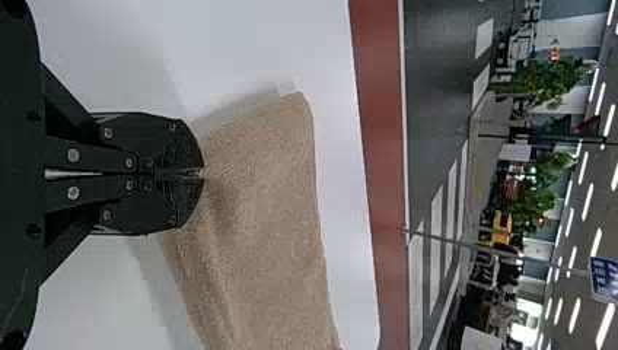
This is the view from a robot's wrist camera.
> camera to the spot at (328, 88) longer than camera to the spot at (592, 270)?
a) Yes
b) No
b
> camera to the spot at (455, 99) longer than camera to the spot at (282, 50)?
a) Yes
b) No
a
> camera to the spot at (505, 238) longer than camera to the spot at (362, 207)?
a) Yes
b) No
a
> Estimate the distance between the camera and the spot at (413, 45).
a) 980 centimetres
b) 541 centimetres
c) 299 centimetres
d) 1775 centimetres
c
